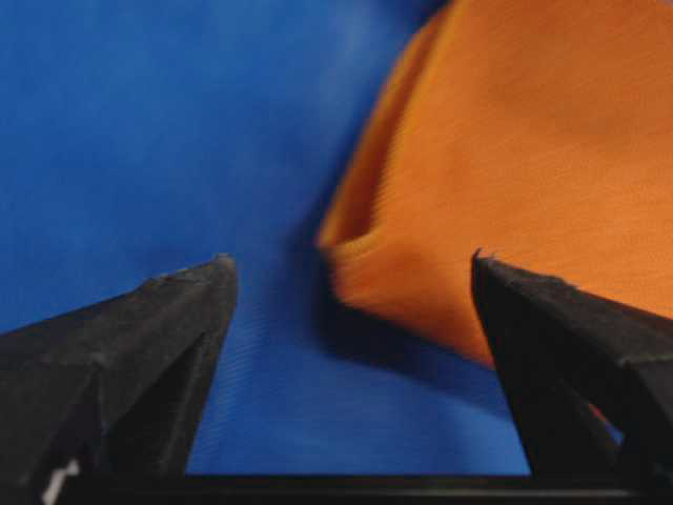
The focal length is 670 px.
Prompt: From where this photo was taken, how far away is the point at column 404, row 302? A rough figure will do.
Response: 7 in

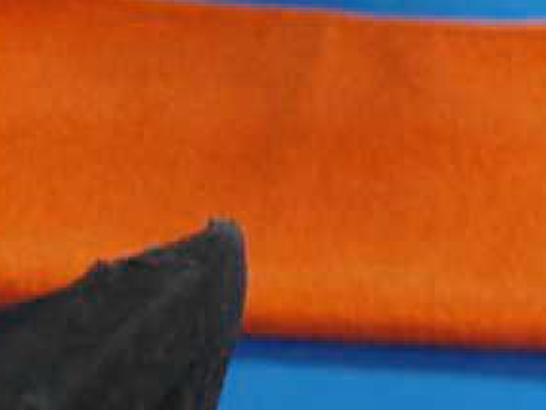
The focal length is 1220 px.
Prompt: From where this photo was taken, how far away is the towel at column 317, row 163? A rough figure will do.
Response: 16 in

